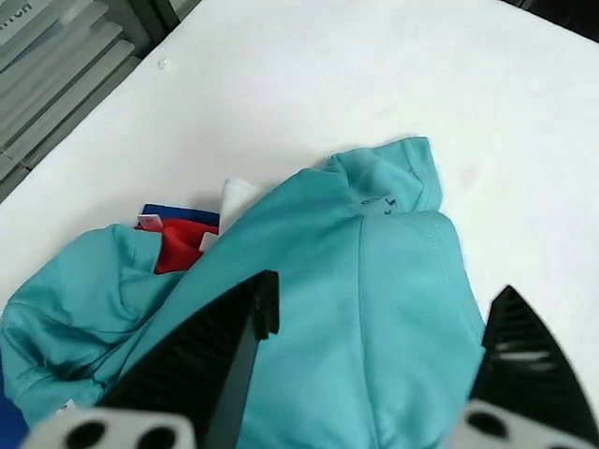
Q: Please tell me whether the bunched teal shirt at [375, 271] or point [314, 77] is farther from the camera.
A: Of the bunched teal shirt at [375, 271] and point [314, 77], the more distant from the viewpoint is point [314, 77].
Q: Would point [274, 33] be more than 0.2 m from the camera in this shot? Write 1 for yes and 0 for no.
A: 1
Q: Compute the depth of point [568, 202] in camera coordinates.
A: The distance from the camera to point [568, 202] comes out to 0.302 m.
